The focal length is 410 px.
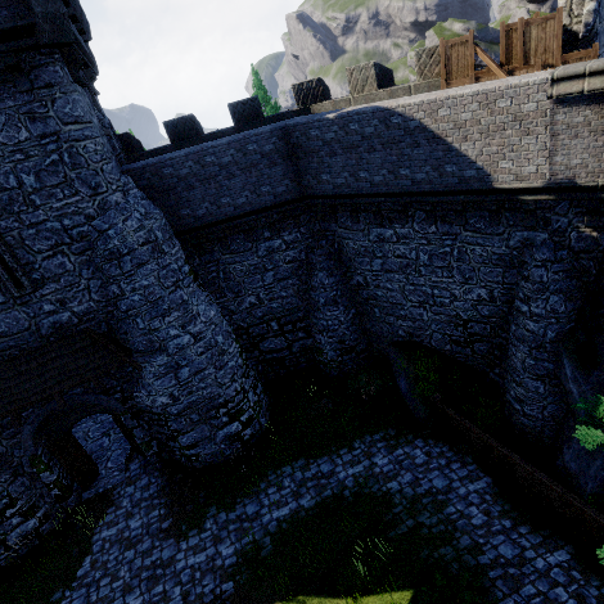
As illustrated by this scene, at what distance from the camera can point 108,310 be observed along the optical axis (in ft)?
46.0

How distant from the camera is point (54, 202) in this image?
486 inches

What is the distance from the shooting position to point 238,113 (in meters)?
17.9

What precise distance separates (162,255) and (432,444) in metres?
11.1

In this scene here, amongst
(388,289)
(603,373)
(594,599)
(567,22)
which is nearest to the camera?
(594,599)

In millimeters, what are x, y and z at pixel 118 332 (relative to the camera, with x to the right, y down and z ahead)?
(-6071, 991, 14274)

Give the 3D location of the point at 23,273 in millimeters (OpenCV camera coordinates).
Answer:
(-8118, -868, 12717)

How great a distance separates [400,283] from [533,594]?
989cm

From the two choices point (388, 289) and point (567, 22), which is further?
point (388, 289)

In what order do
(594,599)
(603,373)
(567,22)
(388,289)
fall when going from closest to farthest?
(594,599) → (603,373) → (567,22) → (388,289)

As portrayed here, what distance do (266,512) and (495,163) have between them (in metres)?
12.6

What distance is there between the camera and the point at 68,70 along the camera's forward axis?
1190 cm

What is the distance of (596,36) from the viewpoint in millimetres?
11115

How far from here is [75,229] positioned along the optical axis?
1278cm

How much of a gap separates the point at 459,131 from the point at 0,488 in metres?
18.2

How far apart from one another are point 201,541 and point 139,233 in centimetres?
990

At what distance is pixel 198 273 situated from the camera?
17013 millimetres

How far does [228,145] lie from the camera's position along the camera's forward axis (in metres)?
14.4

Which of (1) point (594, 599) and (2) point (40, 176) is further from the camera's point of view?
(2) point (40, 176)

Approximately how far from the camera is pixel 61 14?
1067cm

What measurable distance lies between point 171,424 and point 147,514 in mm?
3066

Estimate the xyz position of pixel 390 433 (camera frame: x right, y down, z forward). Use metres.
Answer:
(3.25, 4.80, 14.89)
